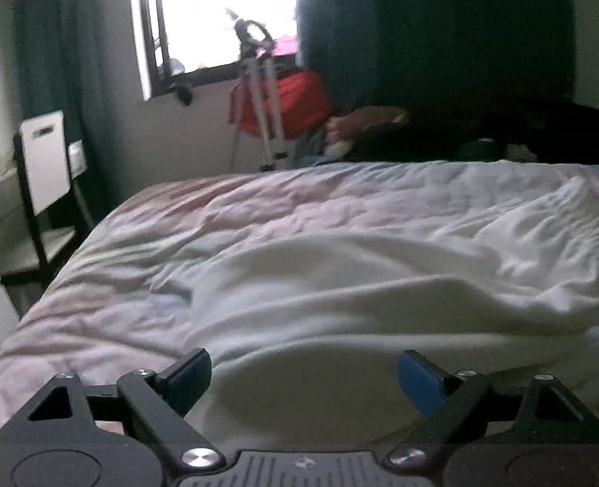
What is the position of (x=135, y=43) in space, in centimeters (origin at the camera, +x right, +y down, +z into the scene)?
(-85.9, -106.1, 149.5)

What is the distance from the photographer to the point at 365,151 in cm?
123.0

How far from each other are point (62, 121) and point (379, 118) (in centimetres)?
134.6

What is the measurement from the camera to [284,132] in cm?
137.4

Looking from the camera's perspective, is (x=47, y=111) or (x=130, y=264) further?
(x=47, y=111)

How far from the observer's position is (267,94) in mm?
1297

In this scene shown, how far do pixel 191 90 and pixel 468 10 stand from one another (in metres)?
1.454

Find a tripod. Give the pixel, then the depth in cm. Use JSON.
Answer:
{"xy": [260, 100], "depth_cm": 113.7}

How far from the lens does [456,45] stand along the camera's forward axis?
4.690ft

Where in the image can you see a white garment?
(422, 266)

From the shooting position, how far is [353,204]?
0.591m

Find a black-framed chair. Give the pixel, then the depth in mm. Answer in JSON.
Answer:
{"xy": [46, 185], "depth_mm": 1119}

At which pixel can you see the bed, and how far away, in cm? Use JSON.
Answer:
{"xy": [122, 271], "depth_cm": 44.6}

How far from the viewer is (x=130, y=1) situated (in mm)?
1386

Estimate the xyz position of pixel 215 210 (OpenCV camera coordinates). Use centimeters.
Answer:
(-14.3, -5.7, 58.8)

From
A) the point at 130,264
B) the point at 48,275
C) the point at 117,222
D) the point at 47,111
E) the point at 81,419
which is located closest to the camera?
the point at 81,419

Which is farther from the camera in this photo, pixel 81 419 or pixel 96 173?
pixel 96 173

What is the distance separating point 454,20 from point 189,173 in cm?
156.5

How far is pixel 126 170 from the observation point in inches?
68.94

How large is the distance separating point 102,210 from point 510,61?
7.670 ft

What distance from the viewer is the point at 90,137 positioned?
1591 millimetres
